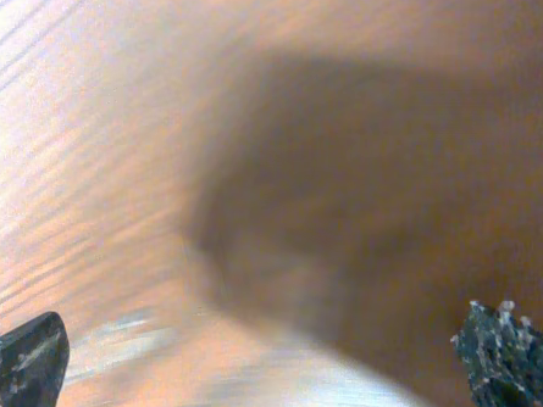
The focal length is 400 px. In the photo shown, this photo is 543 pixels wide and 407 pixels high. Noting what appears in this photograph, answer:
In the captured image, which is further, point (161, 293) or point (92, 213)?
point (92, 213)

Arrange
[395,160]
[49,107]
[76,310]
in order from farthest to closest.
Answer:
[49,107], [76,310], [395,160]

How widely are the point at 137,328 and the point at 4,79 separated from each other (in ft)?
0.507

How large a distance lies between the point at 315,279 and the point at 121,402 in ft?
0.300

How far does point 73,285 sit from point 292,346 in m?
0.101

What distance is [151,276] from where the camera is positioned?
14.5 cm

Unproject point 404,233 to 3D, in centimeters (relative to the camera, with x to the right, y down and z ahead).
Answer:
(3.6, 0.8, 10.8)

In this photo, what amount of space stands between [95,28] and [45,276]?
11.3cm

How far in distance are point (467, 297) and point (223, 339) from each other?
0.074 meters

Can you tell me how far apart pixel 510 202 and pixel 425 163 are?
22mm

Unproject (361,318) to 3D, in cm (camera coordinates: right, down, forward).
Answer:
(2.5, 3.2, 11.0)

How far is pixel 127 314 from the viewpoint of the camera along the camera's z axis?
14.8cm

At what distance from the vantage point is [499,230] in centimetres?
9.8

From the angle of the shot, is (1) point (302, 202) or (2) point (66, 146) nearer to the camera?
(1) point (302, 202)

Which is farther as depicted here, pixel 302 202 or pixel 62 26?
pixel 62 26

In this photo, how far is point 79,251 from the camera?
16.3 cm

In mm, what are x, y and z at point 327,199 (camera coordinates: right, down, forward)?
(16, -1, 118)

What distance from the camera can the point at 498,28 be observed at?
0.103 m

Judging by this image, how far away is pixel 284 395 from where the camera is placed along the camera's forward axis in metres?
0.118

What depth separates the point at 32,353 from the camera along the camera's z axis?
0.256 ft

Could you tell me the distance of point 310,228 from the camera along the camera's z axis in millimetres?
120

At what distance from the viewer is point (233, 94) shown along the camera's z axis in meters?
0.137

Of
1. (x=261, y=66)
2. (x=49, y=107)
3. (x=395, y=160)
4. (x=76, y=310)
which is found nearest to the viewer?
(x=395, y=160)
